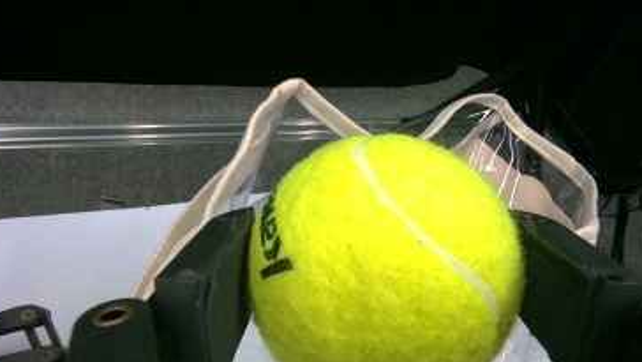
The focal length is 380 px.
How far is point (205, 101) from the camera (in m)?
1.284
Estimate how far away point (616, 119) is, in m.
1.270
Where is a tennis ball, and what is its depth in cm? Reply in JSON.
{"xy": [387, 260], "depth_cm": 7.0}
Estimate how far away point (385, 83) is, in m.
1.387
